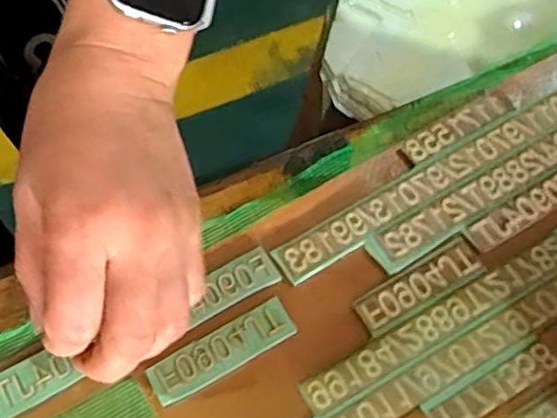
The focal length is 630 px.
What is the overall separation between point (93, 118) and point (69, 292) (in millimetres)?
66

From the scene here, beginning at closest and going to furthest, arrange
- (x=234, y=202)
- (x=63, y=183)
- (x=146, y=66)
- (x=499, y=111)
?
(x=63, y=183)
(x=146, y=66)
(x=234, y=202)
(x=499, y=111)

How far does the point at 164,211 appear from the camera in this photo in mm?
238

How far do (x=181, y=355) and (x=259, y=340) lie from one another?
0.125 feet

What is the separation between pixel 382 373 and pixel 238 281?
0.080m

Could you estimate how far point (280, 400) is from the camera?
0.984ft

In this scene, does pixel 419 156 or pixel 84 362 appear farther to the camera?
pixel 419 156

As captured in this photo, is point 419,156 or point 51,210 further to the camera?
point 419,156

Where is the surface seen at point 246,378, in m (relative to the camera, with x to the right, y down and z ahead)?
(-0.016, 0.082, 0.305)

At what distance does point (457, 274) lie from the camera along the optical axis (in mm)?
329

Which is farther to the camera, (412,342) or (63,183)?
(412,342)

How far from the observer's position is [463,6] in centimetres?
78.4

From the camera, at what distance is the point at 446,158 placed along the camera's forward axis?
13.97 inches

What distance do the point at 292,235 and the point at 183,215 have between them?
0.295 feet

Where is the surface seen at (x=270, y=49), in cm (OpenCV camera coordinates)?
(-1.8, -33.1, 130.0)

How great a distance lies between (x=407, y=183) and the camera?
1.137 feet

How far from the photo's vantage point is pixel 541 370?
1.020ft

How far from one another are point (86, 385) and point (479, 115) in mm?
258

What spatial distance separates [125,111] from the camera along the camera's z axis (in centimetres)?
24.1

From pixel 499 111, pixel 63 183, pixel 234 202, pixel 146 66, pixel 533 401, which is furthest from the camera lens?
pixel 499 111

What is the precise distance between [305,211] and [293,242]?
0.020 metres

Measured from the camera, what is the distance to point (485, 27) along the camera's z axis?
0.764 metres

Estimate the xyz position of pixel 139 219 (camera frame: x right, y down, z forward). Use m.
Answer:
(-0.051, 0.004, 0.226)
